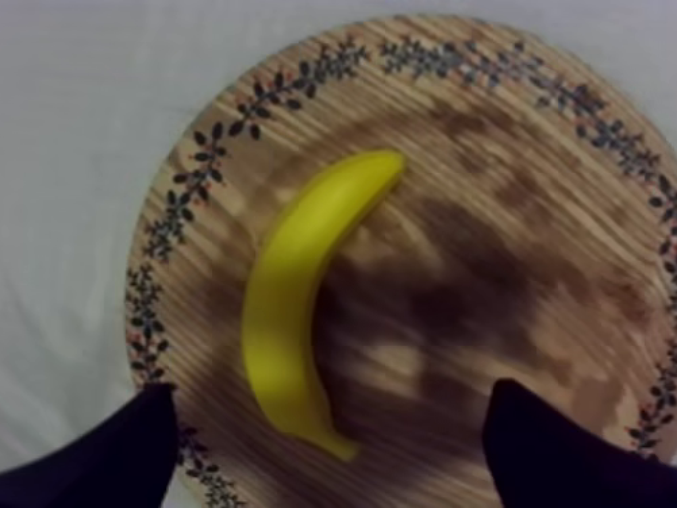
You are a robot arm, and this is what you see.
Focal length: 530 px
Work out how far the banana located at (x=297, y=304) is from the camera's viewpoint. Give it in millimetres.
Maybe 269mm.
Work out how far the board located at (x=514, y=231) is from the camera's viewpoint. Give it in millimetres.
Maybe 267mm.
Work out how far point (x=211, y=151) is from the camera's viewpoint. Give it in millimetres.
Maybe 290mm.
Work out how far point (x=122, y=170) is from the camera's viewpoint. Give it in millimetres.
Maybe 315mm.
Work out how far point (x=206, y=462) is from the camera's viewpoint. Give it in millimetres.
Maybe 315mm.
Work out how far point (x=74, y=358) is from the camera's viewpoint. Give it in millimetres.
Maybe 332mm.
